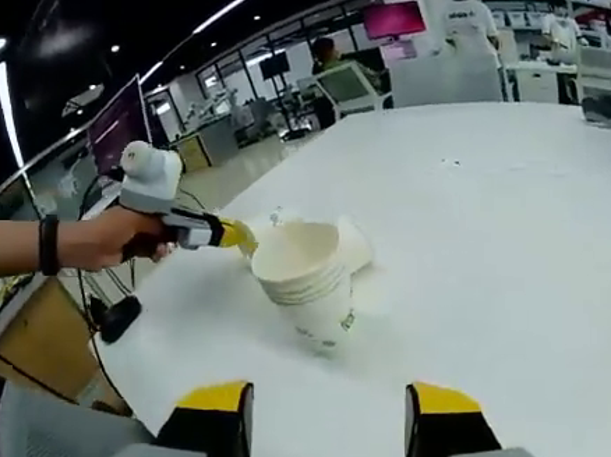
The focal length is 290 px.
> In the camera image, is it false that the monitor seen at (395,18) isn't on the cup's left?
no
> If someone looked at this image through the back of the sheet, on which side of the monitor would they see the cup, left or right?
right
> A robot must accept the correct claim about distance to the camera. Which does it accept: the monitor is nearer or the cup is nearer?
the cup is nearer
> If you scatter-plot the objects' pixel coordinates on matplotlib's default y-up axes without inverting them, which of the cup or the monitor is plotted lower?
the monitor
